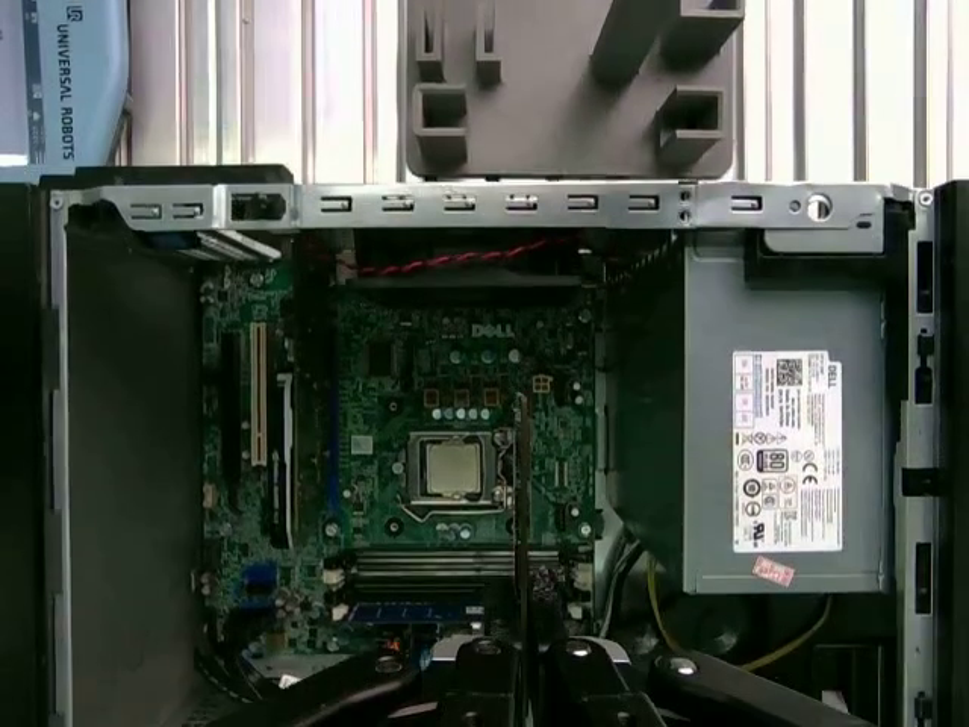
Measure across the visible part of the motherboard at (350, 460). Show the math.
Real size ~ 24.1 cm
Opposite edges: (203, 460), (594, 460)
Size in pixels = 594 - 203 = 391 px
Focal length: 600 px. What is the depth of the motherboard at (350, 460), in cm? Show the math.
Depth = focal length * real size / size in pixels = 600 * 24.1 / 391 = 37.0 cm
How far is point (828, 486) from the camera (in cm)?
22.9
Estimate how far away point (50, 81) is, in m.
0.351
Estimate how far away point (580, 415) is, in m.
0.371
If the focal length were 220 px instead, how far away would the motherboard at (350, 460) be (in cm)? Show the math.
Depth = focal length * real size / size in pixels = 220 * 24.1 / 391 = 13.6 cm
